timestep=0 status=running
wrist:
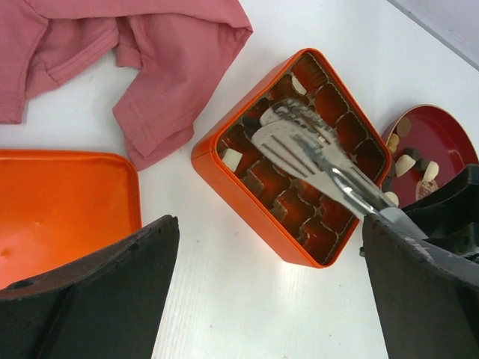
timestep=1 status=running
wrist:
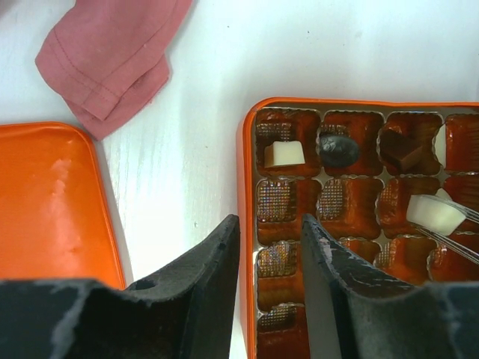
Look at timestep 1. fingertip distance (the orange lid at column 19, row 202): 17.9 centimeters
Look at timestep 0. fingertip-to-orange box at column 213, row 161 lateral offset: left 5.1 centimeters
